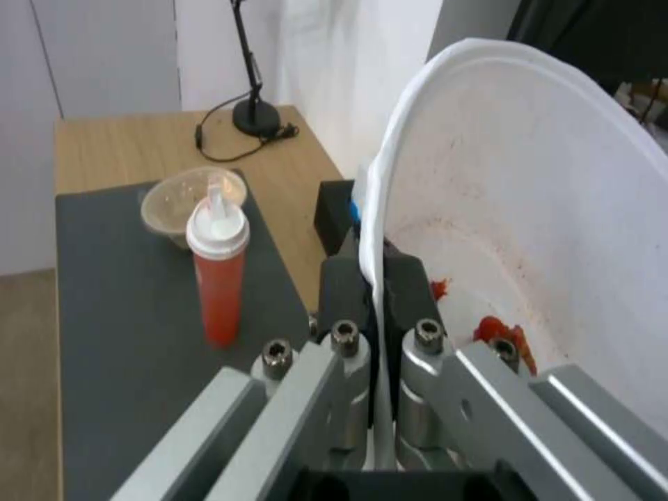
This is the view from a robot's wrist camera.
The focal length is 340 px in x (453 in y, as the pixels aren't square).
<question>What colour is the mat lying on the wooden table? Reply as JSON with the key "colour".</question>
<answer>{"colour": "dark grey"}</answer>
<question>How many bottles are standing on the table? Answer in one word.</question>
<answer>One</answer>
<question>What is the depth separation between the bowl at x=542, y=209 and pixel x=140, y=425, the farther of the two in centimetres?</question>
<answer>Around 29.2 cm deeper.</answer>
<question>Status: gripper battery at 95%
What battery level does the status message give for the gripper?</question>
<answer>The gripper battery is at 95%.</answer>
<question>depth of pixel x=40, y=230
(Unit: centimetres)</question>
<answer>About 140.0 cm.</answer>
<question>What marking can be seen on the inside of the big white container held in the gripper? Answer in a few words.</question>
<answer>Reddish stains and smears</answer>
